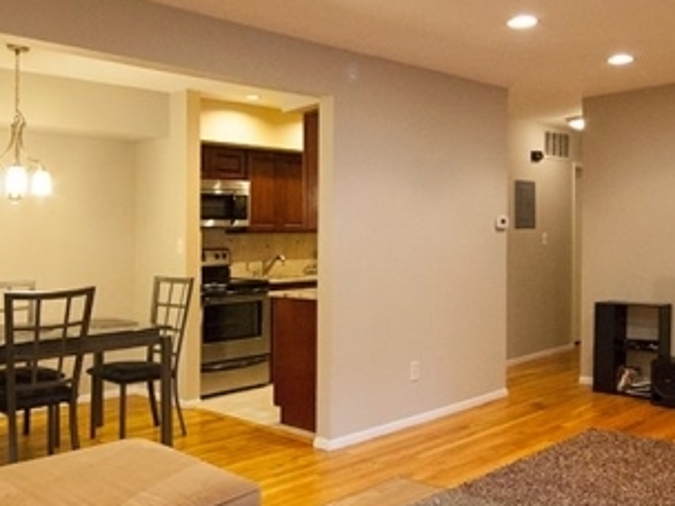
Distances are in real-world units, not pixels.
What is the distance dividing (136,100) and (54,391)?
2.55 metres

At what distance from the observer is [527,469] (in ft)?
13.0

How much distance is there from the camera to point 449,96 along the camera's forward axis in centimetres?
533

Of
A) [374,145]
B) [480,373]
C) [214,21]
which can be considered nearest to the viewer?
[214,21]

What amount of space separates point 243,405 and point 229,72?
9.47 feet

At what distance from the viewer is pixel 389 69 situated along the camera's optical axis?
4.88m

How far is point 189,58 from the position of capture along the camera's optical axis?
149 inches

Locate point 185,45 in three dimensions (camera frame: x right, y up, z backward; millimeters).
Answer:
(-770, 1066, -3778)

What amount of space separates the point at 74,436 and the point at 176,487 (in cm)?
247

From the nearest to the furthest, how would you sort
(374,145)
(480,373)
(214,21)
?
(214,21)
(374,145)
(480,373)

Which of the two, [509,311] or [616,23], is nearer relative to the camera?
[616,23]

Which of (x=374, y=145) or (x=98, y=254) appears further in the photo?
(x=98, y=254)

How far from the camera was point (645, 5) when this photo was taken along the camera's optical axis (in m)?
3.67

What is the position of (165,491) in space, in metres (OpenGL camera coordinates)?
(-0.53, -0.74, -2.28)

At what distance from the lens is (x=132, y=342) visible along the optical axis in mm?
4483

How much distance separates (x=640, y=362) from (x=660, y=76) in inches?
92.6

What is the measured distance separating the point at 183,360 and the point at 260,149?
6.61 feet

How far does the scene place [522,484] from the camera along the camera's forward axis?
146 inches

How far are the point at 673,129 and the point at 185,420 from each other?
4.43 meters

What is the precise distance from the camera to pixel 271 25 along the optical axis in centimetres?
407

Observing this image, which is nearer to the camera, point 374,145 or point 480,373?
point 374,145

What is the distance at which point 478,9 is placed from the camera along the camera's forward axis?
3.75 metres

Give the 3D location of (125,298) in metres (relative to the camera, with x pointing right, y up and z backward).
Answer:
(-1.78, -0.39, -6.27)
